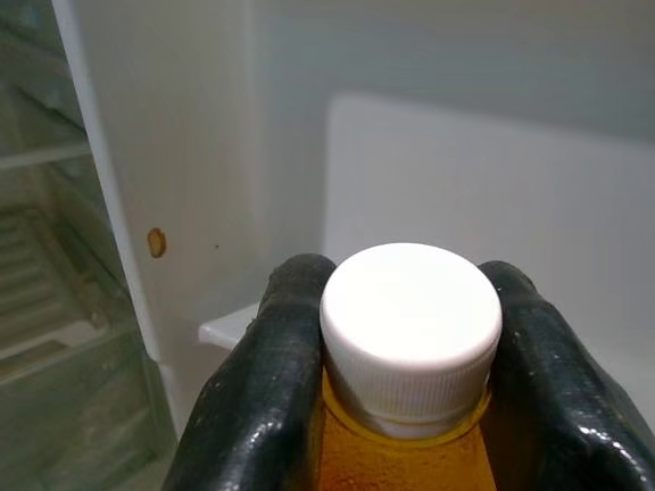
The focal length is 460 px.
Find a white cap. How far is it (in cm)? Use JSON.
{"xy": [412, 317], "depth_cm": 6.8}
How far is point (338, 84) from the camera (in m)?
0.193
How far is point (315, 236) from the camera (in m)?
0.236
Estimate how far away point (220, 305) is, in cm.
23.0
